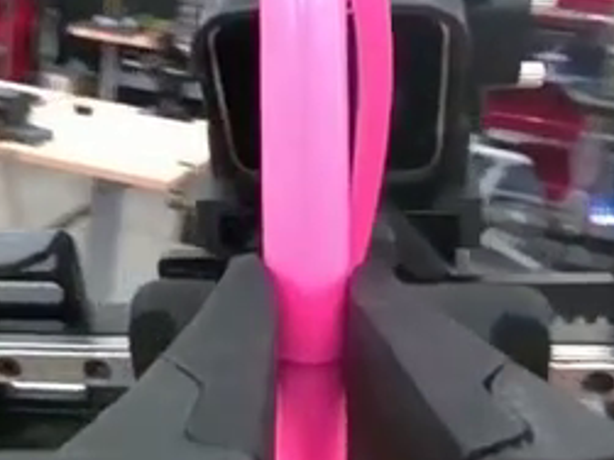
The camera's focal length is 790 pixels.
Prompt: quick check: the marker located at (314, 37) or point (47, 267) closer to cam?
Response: The marker located at (314, 37) is the nearer one.

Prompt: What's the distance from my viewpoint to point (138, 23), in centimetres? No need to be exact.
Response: 477 cm from the camera.

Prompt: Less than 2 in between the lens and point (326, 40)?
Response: No.

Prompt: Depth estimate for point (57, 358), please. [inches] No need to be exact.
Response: I'd estimate 7 in.

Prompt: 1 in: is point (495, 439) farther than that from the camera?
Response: Yes.

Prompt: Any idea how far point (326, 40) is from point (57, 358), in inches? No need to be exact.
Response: About 4 in, straight-line.

